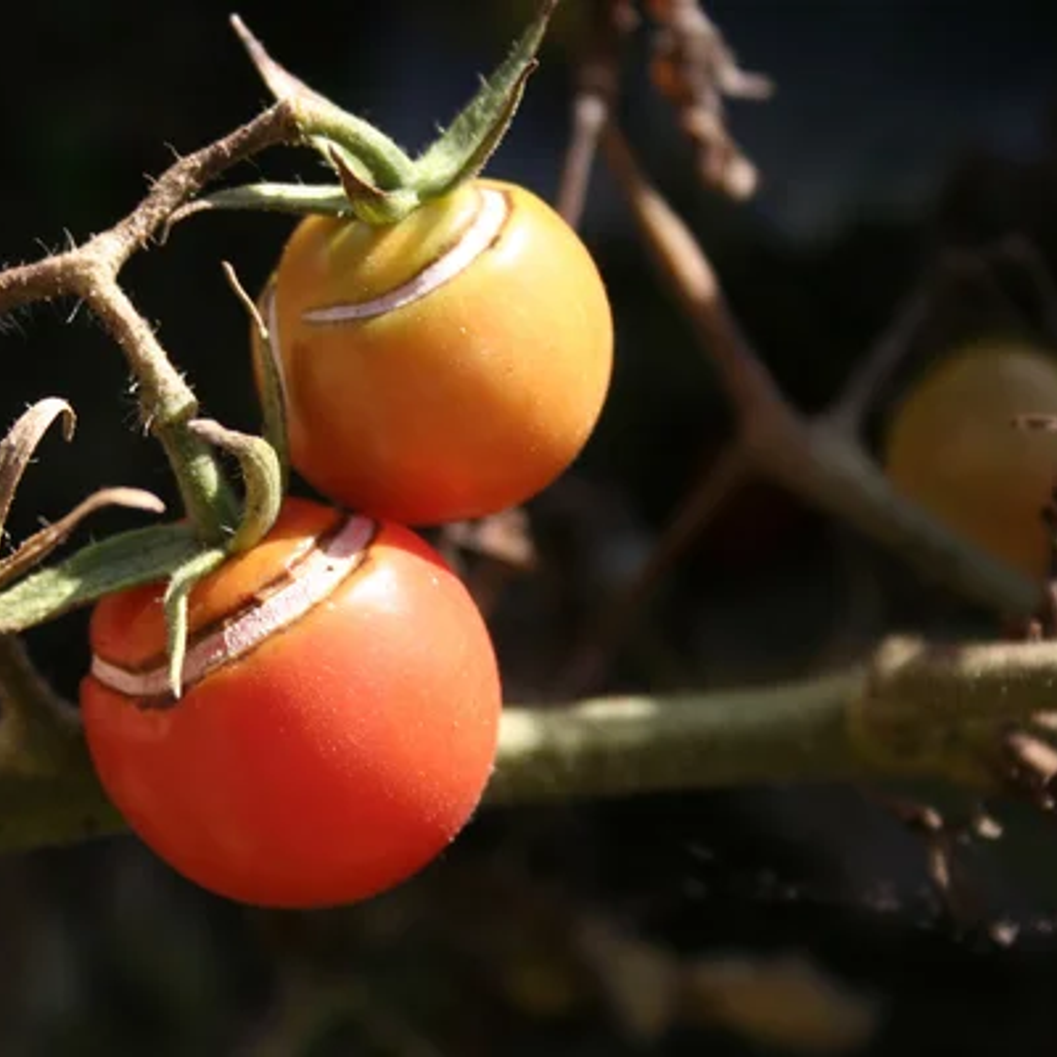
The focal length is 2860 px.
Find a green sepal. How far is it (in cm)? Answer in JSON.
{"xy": [80, 580], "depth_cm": 18.6}
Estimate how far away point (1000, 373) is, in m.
0.275
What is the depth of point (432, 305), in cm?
18.8
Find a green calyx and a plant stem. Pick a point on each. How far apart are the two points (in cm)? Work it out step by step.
Green calyx: pixel (141, 558), depth ≈ 18.8 cm
Plant stem: pixel (170, 413), depth ≈ 18.2 cm
Difference across the image ≈ 1.0 cm
Depth difference = 18.8 - 18.2 = 0.6 cm
Straight-line distance = √(difference across the image² + depth difference²) = √(1.0² + 0.6²) = 1.2 cm
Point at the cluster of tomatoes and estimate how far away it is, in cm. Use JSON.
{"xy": [358, 593], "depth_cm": 18.8}
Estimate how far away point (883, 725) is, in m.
0.222
